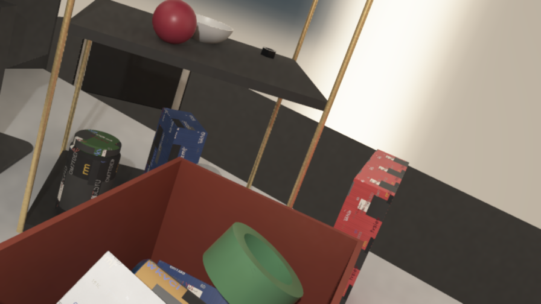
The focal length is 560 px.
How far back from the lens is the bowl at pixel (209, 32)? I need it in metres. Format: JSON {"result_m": 0.916}
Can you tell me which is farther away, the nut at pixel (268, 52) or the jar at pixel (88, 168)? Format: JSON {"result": "nut"}
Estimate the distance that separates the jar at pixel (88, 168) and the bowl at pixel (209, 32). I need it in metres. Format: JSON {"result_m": 0.291}
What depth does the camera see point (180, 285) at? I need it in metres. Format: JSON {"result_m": 0.508}
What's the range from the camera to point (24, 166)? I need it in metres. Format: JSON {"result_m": 1.033}
